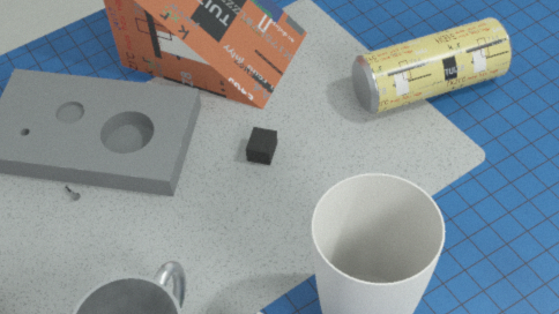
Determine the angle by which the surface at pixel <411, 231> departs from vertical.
4 degrees
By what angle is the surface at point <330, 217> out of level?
87 degrees
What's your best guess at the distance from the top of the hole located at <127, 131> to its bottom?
0.7 inches
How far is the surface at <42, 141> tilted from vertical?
90 degrees
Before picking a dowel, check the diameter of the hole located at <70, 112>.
1.0 inches
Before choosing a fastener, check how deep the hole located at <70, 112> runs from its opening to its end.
0.2 inches
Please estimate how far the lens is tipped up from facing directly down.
37 degrees
